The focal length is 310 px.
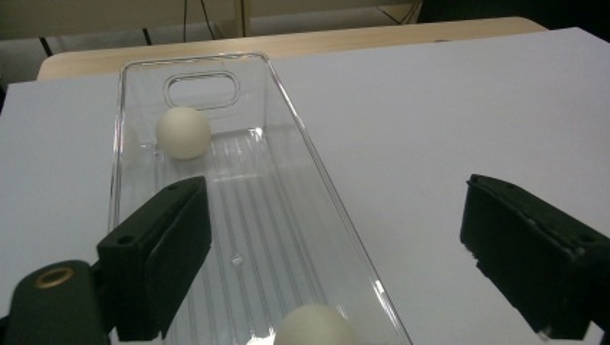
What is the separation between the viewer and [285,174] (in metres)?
0.256

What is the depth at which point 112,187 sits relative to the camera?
14.3 cm

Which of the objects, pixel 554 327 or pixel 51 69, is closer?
pixel 554 327

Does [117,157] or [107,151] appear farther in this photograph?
[107,151]

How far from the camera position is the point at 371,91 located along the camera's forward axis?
0.345 metres

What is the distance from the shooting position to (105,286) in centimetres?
6.1

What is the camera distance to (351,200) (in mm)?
244

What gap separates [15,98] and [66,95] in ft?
0.138

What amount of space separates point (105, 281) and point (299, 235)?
0.538 feet

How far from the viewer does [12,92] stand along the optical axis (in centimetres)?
28.9

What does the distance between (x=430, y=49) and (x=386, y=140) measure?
0.213 metres

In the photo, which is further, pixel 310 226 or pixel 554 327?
pixel 310 226

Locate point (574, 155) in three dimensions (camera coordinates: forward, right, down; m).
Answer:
(0.305, 0.265, -0.016)

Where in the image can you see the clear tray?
(327,194)

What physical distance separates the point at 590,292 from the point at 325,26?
1638 mm

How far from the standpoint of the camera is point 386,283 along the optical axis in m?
0.201

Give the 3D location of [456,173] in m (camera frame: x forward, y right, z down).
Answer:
(0.274, 0.133, 0.000)

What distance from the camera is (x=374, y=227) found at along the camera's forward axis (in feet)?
0.751
